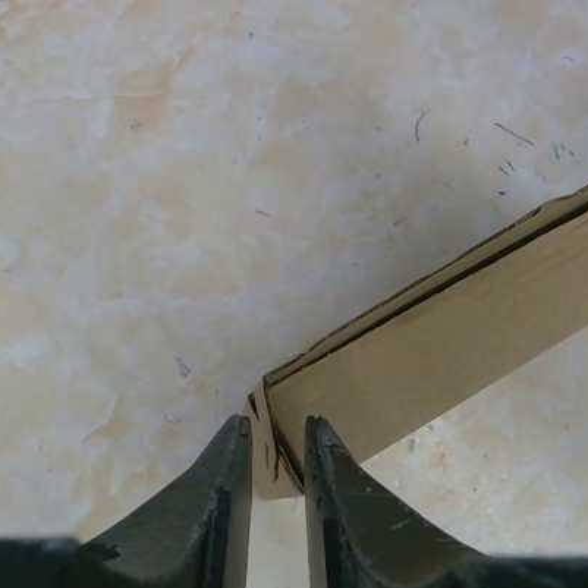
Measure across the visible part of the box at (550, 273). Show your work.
Physical size ≈ 3.6 cm
Edges: (518, 220), (583, 327)
Size in the image = √((583 − 518)² + (327 − 220)²) = 125 px
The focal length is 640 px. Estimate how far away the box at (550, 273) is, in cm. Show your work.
Distance = focal length × physical size ÷ size in the image = 640 × 3.6 ÷ 125 = 18.4 cm
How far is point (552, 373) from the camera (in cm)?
32.1
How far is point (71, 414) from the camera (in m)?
0.295
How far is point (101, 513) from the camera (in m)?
0.285
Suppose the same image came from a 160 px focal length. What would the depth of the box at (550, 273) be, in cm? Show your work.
Distance = focal length × physical size ÷ size in the image = 160 × 3.6 ÷ 125 = 4.6 cm
